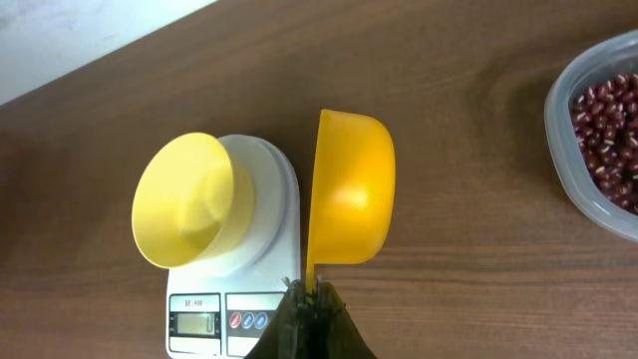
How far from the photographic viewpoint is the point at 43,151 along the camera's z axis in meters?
0.597

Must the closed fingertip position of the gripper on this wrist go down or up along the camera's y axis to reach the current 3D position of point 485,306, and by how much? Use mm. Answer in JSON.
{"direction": "down", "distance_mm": 57}

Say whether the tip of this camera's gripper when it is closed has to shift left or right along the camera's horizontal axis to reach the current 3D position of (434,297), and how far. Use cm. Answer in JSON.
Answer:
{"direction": "right", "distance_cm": 9.1}

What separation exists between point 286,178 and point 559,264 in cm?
22.3

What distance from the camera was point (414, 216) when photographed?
0.893 ft

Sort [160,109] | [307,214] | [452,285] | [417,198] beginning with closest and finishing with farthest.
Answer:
[452,285] < [417,198] < [307,214] < [160,109]

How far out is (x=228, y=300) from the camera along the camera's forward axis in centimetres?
30.1

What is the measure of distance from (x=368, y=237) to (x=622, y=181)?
0.182 metres

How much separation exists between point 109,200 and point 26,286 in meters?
0.198

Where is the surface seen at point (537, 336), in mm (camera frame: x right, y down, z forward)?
(148, 105, 214)

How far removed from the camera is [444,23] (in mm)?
313

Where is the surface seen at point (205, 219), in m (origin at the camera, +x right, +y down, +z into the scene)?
(-0.108, 0.040, 0.315)

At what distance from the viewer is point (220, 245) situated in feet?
0.862

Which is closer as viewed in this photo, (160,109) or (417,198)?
(417,198)

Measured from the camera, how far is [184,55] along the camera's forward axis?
0.487 metres

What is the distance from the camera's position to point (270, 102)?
382 millimetres

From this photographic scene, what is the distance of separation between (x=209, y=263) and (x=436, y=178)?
0.218 m

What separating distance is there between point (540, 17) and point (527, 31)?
16 millimetres

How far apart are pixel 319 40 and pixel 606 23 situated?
26.0 cm

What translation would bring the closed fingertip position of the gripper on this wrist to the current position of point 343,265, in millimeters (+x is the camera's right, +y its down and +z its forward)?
(24, 42, 192)

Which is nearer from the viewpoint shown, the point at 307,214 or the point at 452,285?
the point at 452,285

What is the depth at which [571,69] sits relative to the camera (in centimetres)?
18.4

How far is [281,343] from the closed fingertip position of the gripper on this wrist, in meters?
0.036

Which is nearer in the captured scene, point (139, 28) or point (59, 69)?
point (139, 28)

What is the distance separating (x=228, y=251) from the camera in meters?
0.289

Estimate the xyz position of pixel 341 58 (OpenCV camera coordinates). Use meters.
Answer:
(0.028, -0.133, 0.356)

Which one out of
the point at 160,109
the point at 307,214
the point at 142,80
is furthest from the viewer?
the point at 142,80
